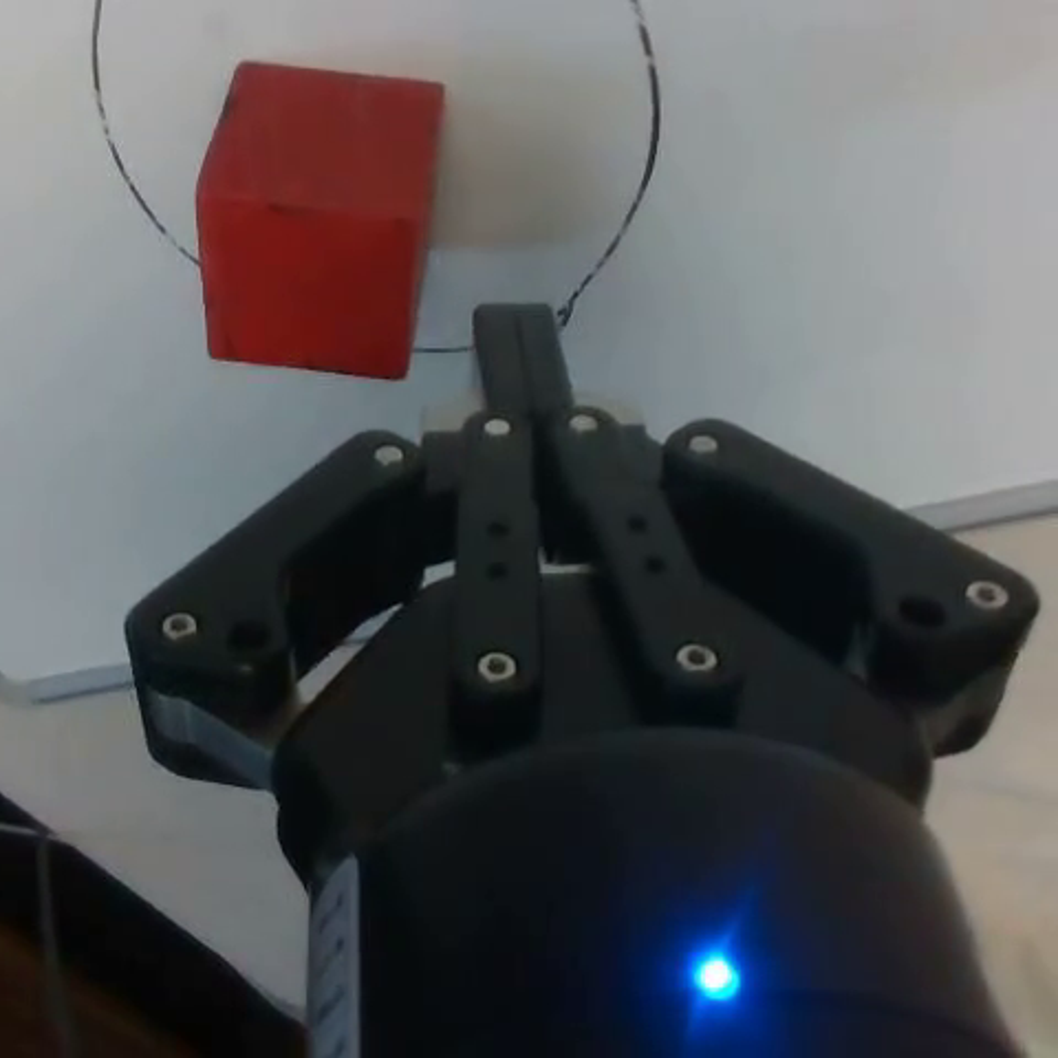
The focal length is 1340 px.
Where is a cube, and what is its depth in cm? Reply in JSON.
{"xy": [314, 212], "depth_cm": 27.7}
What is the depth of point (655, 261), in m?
0.344
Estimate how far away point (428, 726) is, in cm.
13.8
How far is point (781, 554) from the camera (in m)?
0.176
